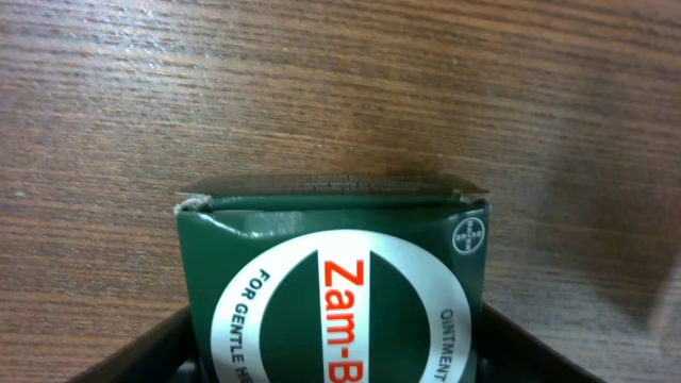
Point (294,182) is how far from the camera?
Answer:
81mm
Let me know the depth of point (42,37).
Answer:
83mm
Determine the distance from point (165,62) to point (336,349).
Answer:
79mm
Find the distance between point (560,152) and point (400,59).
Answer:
52mm
